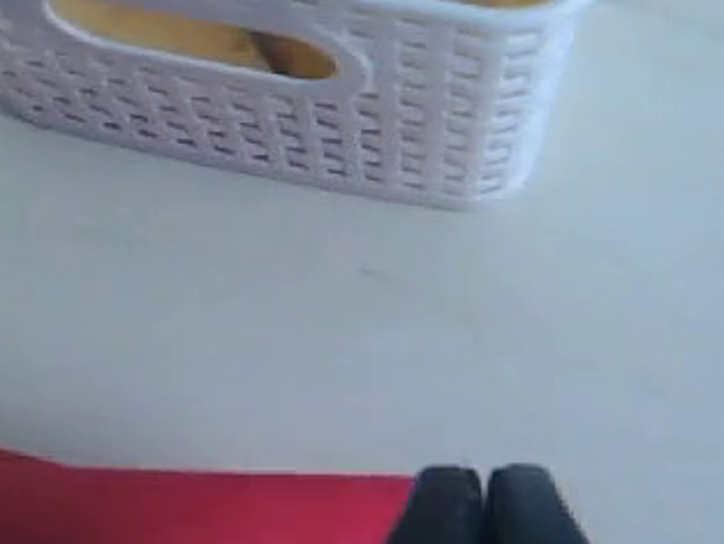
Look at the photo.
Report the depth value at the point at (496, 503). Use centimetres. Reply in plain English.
10.5 centimetres, roughly.
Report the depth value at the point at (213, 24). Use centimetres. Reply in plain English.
22.3 centimetres, roughly.
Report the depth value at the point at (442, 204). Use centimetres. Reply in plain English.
26.0 centimetres, roughly.
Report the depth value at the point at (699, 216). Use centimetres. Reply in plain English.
25.7 centimetres, roughly.
